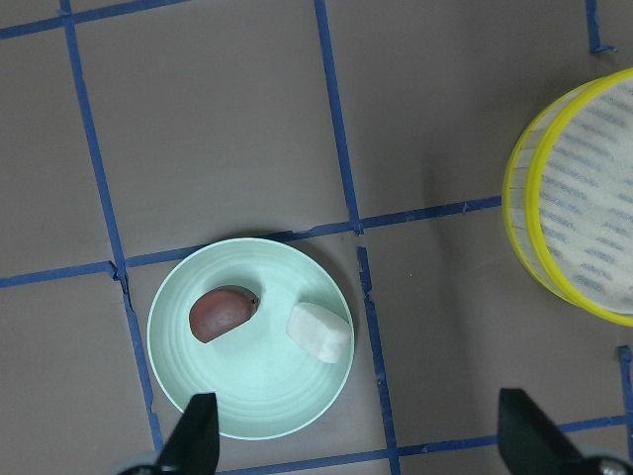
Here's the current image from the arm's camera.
Looking at this frame, should the TCP go left to align with the plate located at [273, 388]? (yes/no) -> Yes
Along the tool's pointing axis, how far past the tip is the plate? -> 11.9 inches
